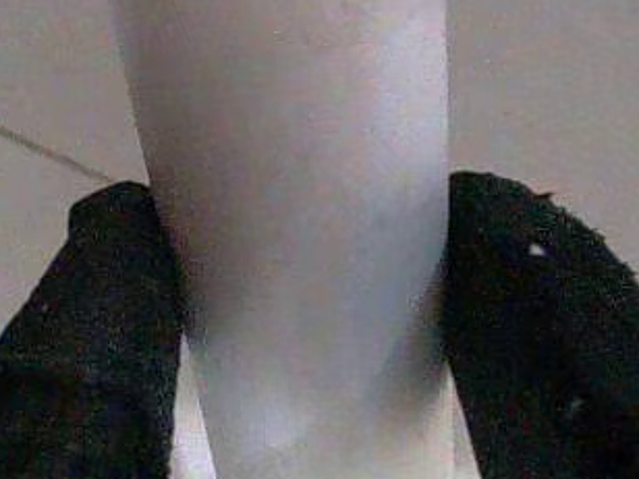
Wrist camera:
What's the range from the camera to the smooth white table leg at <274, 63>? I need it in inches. Approx. 2.7in
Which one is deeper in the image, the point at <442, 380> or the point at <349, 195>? The point at <442, 380>
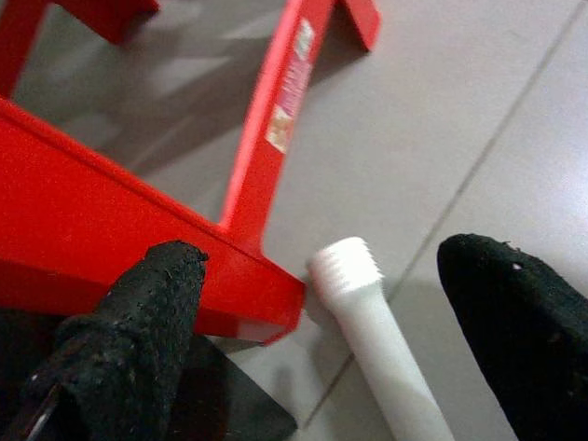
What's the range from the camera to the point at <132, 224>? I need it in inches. Approx. 6.4in
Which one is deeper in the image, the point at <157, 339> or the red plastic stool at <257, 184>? The red plastic stool at <257, 184>
